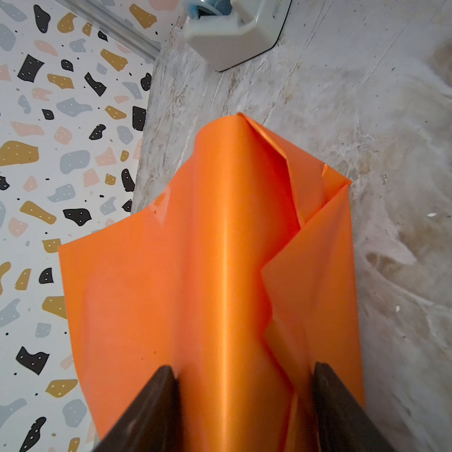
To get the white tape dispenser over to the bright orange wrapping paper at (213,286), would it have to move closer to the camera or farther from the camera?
closer
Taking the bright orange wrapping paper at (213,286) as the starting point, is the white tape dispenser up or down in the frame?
up
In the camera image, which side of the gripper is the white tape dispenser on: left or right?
left
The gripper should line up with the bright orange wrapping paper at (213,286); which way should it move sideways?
left
